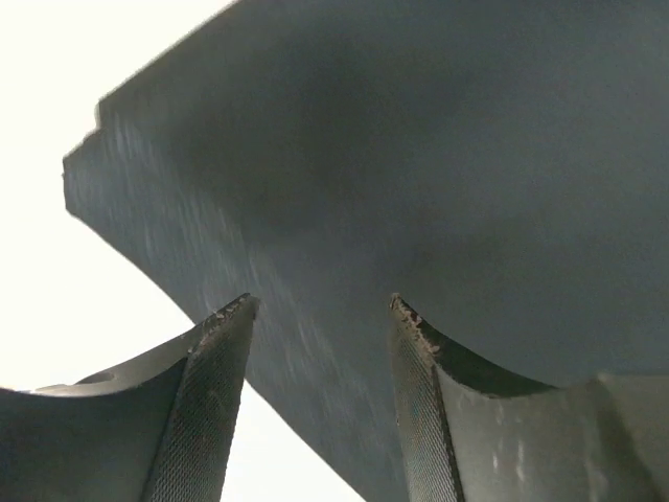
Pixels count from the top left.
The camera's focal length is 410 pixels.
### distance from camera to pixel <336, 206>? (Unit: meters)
approx. 0.184 meters

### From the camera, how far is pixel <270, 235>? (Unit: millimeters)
approx. 190 millimeters

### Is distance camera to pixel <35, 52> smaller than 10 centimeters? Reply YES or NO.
NO

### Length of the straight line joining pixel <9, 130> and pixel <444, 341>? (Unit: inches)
approx. 7.5 inches

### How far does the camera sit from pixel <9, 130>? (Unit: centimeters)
approx. 16.9 centimeters

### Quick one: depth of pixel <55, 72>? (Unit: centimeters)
approx. 15.9 centimeters

